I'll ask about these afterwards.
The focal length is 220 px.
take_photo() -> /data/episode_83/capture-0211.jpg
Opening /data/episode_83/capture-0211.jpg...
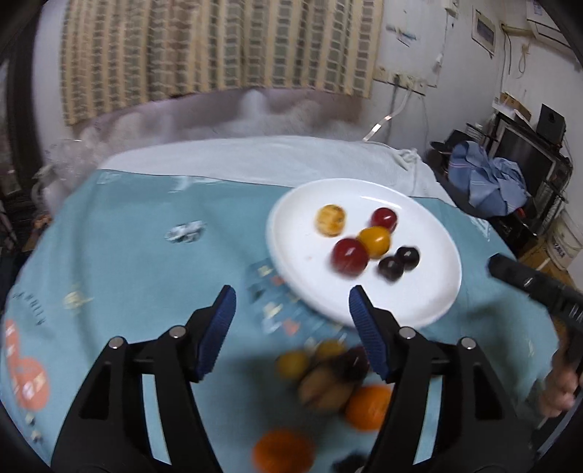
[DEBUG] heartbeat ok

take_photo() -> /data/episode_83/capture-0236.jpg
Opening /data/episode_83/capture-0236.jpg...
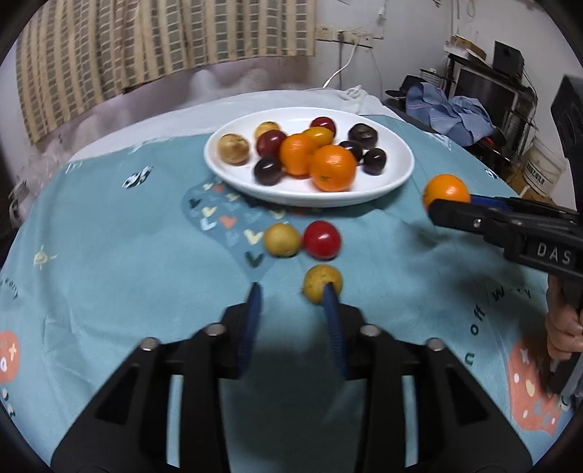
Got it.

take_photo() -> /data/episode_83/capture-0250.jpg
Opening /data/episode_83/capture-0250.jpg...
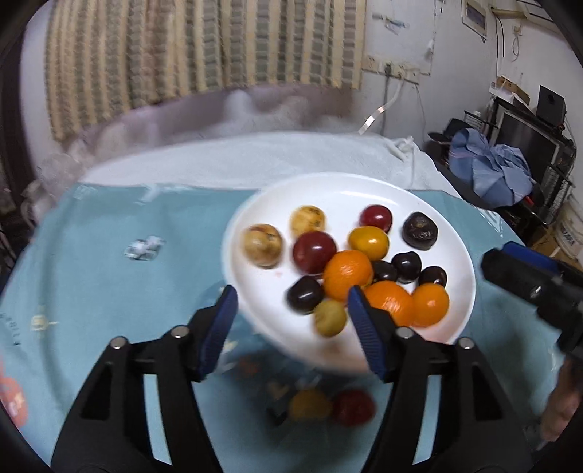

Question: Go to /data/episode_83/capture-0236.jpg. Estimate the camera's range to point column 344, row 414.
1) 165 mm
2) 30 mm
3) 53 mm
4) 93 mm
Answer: 4)

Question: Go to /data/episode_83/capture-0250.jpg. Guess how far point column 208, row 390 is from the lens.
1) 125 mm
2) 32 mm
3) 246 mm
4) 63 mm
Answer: 1)

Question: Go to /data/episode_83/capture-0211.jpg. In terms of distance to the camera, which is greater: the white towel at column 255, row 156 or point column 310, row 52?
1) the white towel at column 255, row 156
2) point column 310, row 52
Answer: 2)

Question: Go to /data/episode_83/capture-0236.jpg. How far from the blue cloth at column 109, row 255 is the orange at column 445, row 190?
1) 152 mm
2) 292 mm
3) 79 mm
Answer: 2)

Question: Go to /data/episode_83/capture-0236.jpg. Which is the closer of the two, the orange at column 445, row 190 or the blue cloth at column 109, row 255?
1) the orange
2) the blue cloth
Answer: 1)

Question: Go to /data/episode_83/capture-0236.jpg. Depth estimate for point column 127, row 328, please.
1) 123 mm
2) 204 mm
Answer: 1)

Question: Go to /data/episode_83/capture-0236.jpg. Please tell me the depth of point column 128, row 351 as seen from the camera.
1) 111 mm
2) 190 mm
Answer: 1)

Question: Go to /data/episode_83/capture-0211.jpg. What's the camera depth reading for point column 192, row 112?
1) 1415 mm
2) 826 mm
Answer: 2)

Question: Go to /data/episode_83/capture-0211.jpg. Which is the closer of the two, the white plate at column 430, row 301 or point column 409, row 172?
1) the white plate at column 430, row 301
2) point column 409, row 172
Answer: 1)

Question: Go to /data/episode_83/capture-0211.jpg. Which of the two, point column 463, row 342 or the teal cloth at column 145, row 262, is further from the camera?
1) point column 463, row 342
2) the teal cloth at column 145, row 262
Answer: 2)

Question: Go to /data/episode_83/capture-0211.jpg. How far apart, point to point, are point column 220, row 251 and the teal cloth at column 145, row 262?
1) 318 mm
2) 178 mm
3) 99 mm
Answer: 3)

